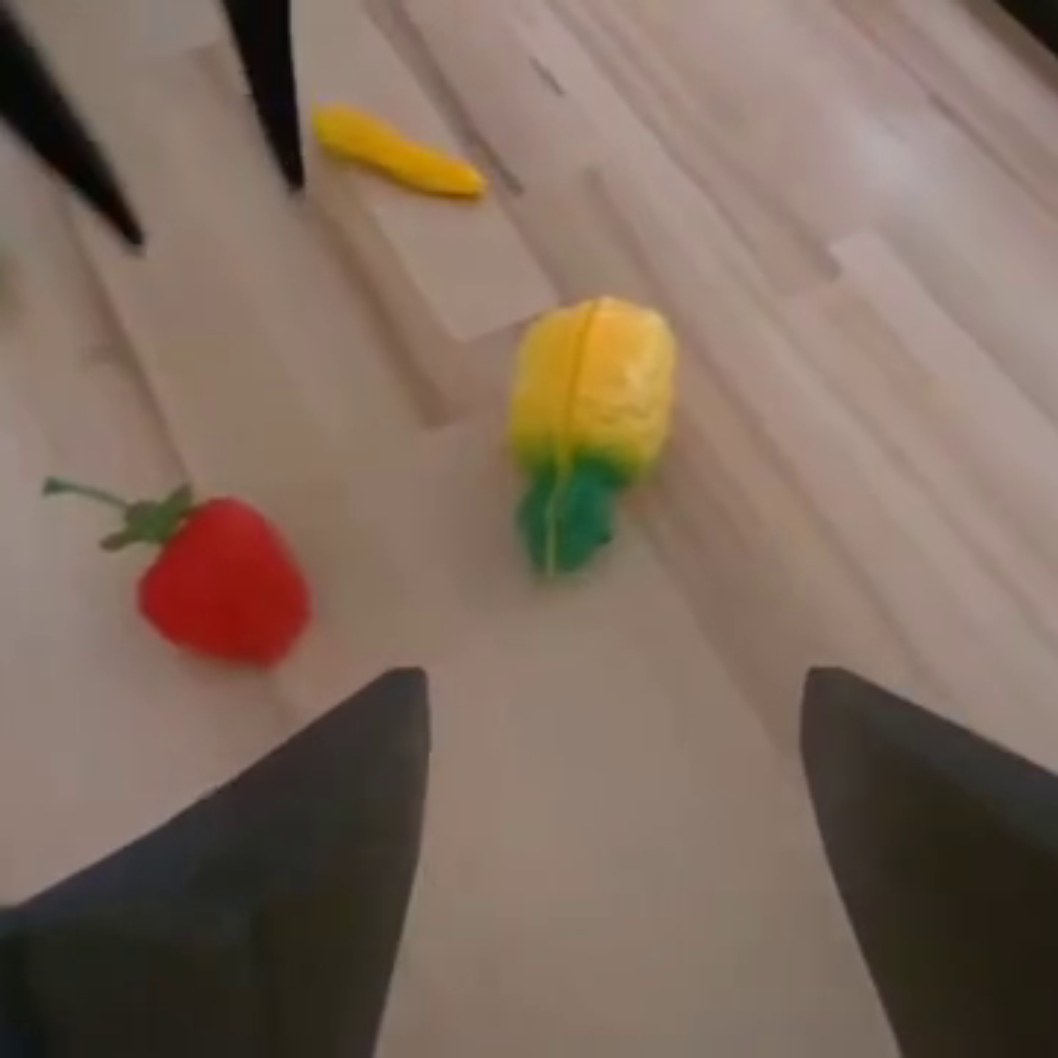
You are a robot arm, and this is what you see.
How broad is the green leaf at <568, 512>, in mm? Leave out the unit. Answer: 25
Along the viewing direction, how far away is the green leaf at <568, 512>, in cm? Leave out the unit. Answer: 26.3
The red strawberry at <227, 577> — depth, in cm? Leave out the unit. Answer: 24.4
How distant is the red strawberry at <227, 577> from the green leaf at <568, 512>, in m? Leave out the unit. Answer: 0.091
